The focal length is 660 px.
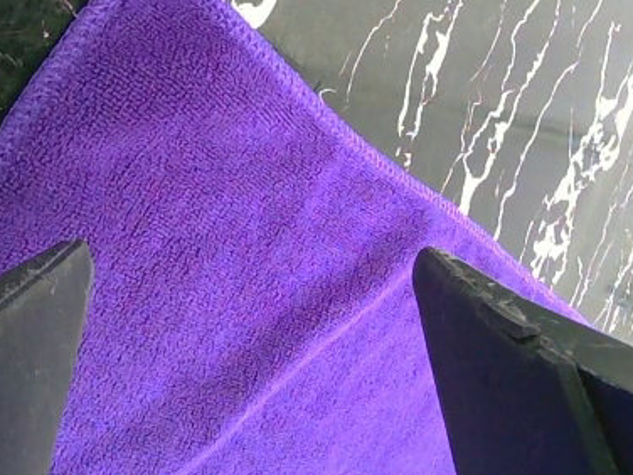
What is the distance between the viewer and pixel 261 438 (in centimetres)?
24.2

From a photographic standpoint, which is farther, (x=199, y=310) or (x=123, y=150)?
(x=199, y=310)

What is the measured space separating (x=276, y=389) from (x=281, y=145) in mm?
91

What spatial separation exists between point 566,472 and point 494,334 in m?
0.03

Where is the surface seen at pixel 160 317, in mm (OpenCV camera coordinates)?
(-45, 23, 190)

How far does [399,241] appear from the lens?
25.9 cm

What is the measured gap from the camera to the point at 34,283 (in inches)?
4.46

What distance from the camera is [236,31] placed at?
0.17m

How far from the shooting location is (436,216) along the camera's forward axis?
0.27m

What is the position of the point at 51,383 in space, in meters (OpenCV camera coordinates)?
(-0.050, 0.028, 0.123)

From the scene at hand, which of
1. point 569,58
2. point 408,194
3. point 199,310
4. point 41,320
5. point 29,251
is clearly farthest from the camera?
point 569,58

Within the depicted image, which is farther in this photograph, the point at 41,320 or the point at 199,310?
the point at 199,310

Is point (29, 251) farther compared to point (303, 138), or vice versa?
point (303, 138)

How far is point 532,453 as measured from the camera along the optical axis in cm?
9.3

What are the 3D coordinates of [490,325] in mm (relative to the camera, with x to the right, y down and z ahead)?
(27, 14, 107)

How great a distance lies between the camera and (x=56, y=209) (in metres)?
0.15

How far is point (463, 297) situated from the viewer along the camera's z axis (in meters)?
0.12

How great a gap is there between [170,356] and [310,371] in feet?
0.22

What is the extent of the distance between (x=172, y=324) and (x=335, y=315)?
74 mm

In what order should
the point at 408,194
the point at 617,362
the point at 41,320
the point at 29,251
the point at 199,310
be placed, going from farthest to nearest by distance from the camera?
the point at 408,194, the point at 199,310, the point at 29,251, the point at 41,320, the point at 617,362

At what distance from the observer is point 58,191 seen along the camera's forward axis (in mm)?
152

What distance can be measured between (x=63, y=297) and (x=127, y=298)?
0.168 feet
